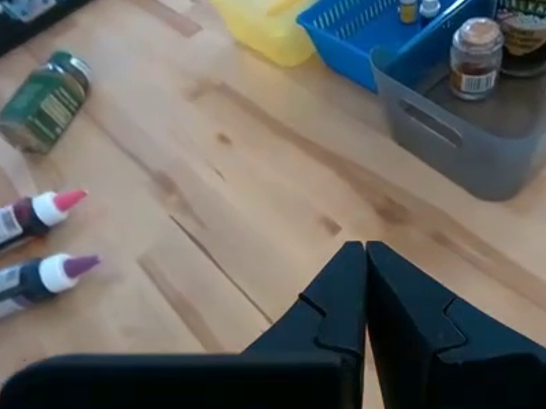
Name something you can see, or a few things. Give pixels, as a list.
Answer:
- grey plastic tray (538, 123)

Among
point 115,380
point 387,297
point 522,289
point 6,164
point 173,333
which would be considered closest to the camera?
point 115,380

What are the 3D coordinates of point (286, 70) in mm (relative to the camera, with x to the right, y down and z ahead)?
(15, -138, 457)

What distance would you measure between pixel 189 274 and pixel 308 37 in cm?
24.6

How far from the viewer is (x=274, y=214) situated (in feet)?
1.207

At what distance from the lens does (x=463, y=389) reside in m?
0.048

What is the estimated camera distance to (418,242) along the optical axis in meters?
0.318

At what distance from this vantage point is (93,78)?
1.769ft

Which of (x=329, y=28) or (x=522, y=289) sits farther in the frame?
(x=329, y=28)

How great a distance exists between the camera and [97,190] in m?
0.438

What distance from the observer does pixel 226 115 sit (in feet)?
1.463

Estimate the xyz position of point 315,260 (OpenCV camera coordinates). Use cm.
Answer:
(3.3, 4.2, 33.5)

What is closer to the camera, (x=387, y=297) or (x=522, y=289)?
(x=387, y=297)

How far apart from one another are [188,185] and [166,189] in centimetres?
2.0

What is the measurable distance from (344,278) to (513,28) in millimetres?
341

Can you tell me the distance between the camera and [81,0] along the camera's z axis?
2.096 ft

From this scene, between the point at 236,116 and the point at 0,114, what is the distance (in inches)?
9.14

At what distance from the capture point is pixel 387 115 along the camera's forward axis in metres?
0.341
